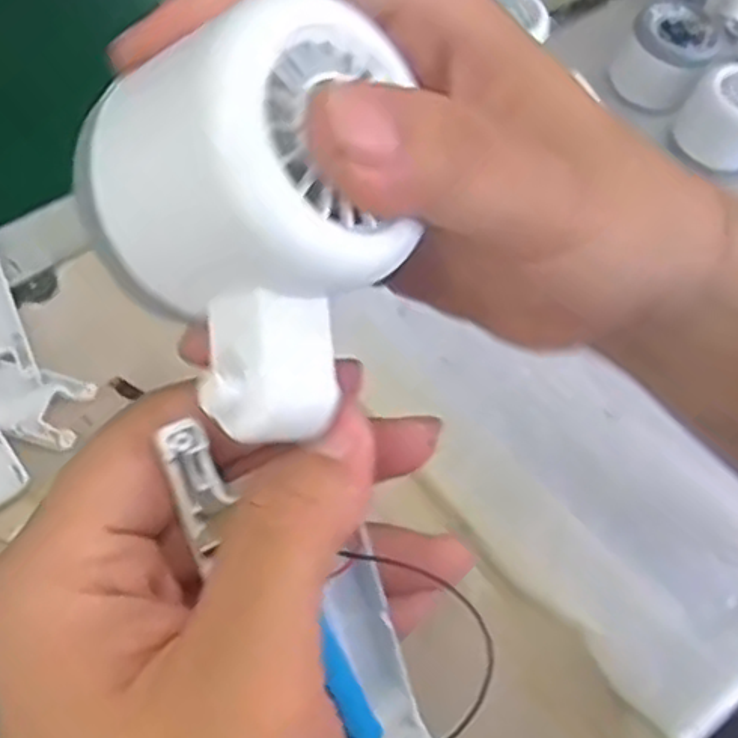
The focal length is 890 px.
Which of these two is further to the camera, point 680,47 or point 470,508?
point 680,47

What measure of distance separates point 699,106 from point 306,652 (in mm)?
542

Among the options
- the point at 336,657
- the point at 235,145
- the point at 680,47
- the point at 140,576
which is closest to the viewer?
the point at 235,145

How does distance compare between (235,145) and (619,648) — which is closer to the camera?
(235,145)

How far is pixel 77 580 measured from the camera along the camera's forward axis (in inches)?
6.53

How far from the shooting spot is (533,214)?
0.18m

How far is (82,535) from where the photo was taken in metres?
0.17

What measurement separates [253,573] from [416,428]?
6.2 cm

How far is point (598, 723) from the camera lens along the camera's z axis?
0.44m

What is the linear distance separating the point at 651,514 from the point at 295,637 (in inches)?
14.49

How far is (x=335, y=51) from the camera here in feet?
0.55

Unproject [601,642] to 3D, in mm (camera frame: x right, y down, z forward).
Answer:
(111, 132, 447)

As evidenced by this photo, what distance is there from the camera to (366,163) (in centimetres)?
15.2

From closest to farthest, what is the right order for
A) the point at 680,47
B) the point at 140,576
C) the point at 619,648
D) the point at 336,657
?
1. the point at 140,576
2. the point at 336,657
3. the point at 619,648
4. the point at 680,47

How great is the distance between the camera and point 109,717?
155mm

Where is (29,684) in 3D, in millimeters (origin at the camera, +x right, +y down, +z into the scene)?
(-64, 59, 163)

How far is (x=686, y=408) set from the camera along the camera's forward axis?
0.911 ft

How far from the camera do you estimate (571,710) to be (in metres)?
0.44

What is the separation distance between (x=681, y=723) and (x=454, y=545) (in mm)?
284

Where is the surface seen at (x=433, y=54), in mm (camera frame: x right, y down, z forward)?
(15, -73, 206)

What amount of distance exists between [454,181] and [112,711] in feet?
0.37

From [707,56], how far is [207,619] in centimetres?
57.3
